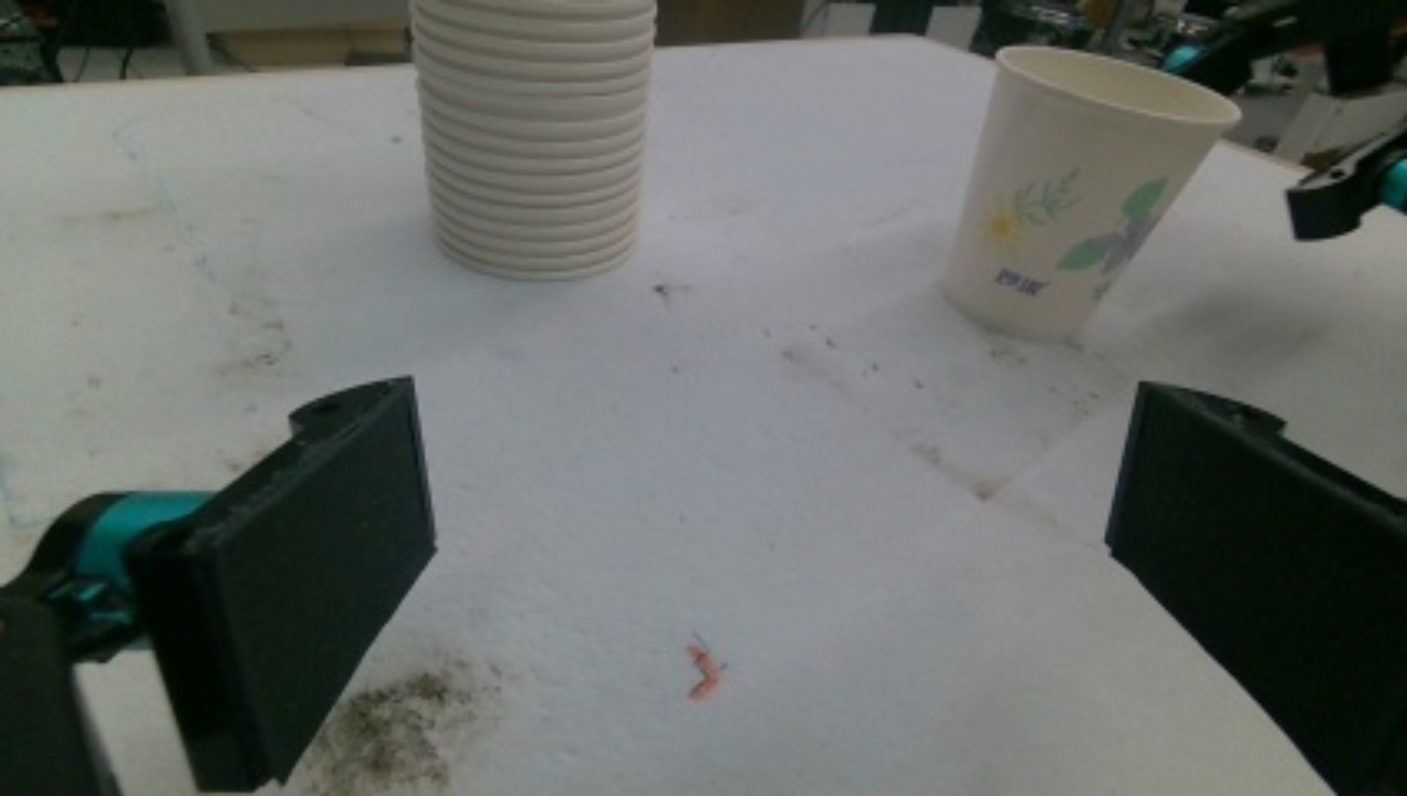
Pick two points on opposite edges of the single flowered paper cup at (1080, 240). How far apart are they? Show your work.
True size ~ 10.1 cm
Edges: (1056, 343), (1125, 59)
Apparent size = sqrt((1125 - 1056)**2 + (343 - 59)**2) = 292 px
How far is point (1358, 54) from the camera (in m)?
0.253
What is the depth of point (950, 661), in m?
0.147
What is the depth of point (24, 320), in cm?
19.0
